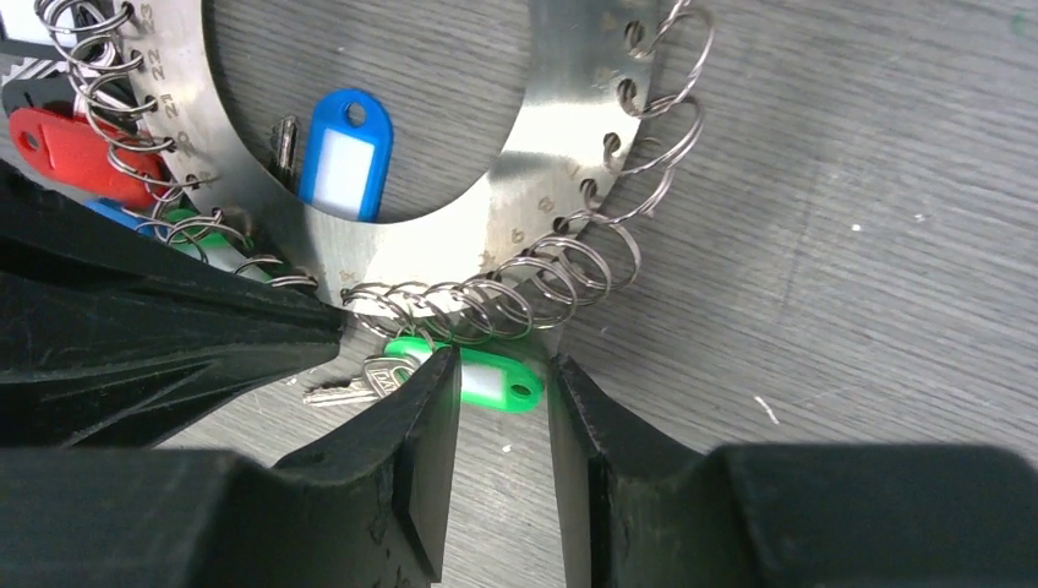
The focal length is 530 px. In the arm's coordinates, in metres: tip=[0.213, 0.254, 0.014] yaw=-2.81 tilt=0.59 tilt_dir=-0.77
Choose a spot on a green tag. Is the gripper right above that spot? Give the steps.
Green tag: at (496, 382)
Spot straight below the gripper: (501, 364)
Gap right in the picture ≈ 0.002 m
Gap up in the picture ≈ -0.001 m
Picture right, in the arm's axes = (cos(yaw), sin(yaw)) = (cos(-2.81), sin(-2.81)) = (-0.946, -0.326)
Picture up, in the arm's axes = (-sin(yaw), cos(yaw)) = (0.326, -0.946)
Move = gap right × picture right + gap up × picture up = 0.002 × (-0.946, -0.326) + (-0.001) × (0.326, -0.946) = (-0.002, 0.000) m
Target = tip + move = (0.213, 0.254) + (-0.002, 0.000) = (0.211, 0.254) m
Length of the move = √((-0.002)² + 0.000²) = 0.002 m
Lined up (within 0.02 m)? 0.002 < 0.02, so yes
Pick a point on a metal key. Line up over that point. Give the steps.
Metal key: at (355, 385)
Spot straight below the gripper: (501, 364)
Gap right in the picture ≈ -0.051 m
Gap up in the picture ≈ -0.016 m
Picture right, in the arm's axes = (cos(yaw), sin(yaw)) = (cos(-2.81), sin(-2.81)) = (-0.946, -0.326)
Picture up, in the arm's axes = (-sin(yaw), cos(yaw)) = (0.326, -0.946)
Move = gap right × picture right + gap up × picture up = -0.051 × (-0.946, -0.326) + (-0.016) × (0.326, -0.946) = (0.043, 0.032) m
Target = tip + move = (0.213, 0.254) + (0.043, 0.032) = (0.256, 0.286) m
Length of the move = √(0.043² + 0.032²) = 0.054 m
Lined up already (within 0.02 m)? 0.054 ≥ 0.02, so no
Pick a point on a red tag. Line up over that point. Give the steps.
Red tag: at (60, 152)
Spot straight below the gripper: (501, 364)
Gap right in the picture ≈ -0.132 m
Gap up in the picture ≈ 0.056 m
Picture right, in the arm's axes = (cos(yaw), sin(yaw)) = (cos(-2.81), sin(-2.81)) = (-0.946, -0.326)
Picture up, in the arm's axes = (-sin(yaw), cos(yaw)) = (0.326, -0.946)
Move = gap right × picture right + gap up × picture up = -0.132 × (-0.946, -0.326) + 0.056 × (0.326, -0.946) = (0.143, -0.010) m
Target = tip + move = (0.213, 0.254) + (0.143, -0.010) = (0.356, 0.244) m
Length of the move = √(0.143² + (-0.010)²) = 0.143 m
Lined up already (within 0.02 m)? 0.143 ≥ 0.02, so no
